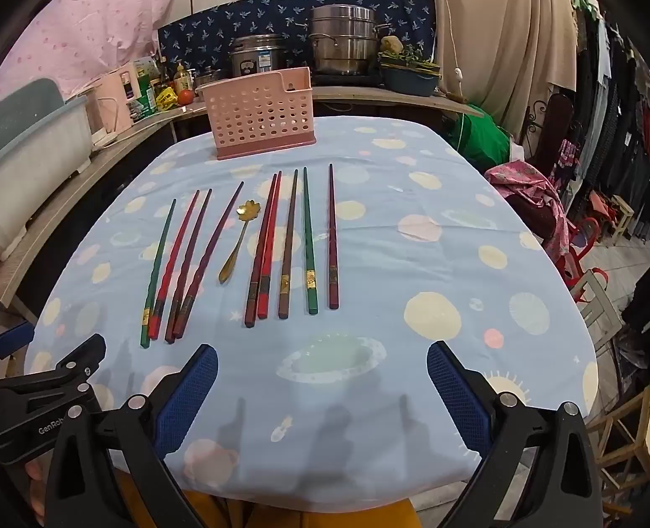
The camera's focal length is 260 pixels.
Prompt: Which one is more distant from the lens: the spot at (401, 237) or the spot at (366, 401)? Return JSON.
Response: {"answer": "spot at (401, 237)"}

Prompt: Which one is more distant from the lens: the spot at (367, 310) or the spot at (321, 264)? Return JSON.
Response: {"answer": "spot at (321, 264)"}

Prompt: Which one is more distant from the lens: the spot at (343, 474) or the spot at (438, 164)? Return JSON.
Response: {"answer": "spot at (438, 164)"}

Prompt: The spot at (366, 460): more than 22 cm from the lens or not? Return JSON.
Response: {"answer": false}

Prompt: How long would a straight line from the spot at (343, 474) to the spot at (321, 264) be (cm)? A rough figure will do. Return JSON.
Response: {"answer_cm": 17}

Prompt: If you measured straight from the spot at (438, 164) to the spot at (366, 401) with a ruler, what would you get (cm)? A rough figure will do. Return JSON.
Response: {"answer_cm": 38}

